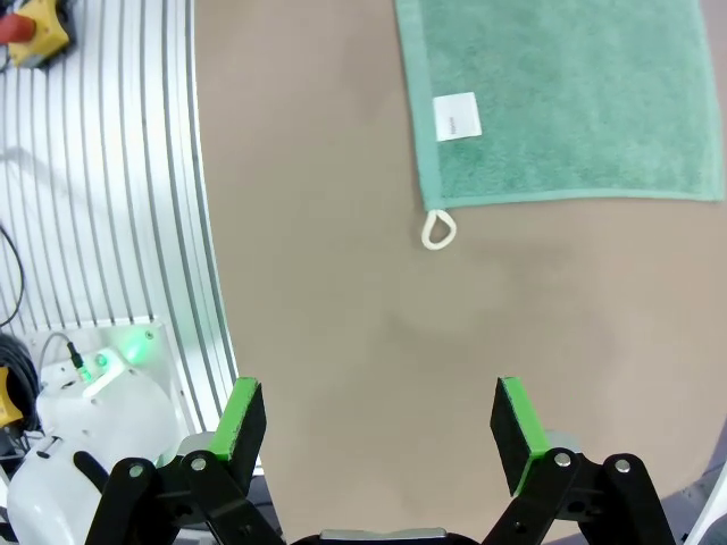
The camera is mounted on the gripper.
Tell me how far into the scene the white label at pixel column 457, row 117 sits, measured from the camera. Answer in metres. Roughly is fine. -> Seen from the camera, the white label at pixel column 457, row 117 lies at a depth of 0.28 m.
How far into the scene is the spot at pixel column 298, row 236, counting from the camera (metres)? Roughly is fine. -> From the look of it, the spot at pixel column 298, row 236 is 0.30 m from the camera.
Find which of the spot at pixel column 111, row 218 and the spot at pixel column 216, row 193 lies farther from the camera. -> Between the spot at pixel column 111, row 218 and the spot at pixel column 216, row 193, the more distant from the lens is the spot at pixel column 111, row 218.
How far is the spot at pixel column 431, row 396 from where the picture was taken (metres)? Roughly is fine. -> The camera depth at the spot at pixel column 431, row 396 is 0.34 m.
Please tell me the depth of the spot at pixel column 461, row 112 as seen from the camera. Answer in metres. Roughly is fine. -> The distance between the lens and the spot at pixel column 461, row 112 is 0.28 m.
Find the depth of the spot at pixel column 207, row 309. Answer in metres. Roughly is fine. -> The camera sees the spot at pixel column 207, row 309 at a depth of 0.45 m.
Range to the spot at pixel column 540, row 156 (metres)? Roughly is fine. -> The spot at pixel column 540, row 156 is at a depth of 0.29 m.
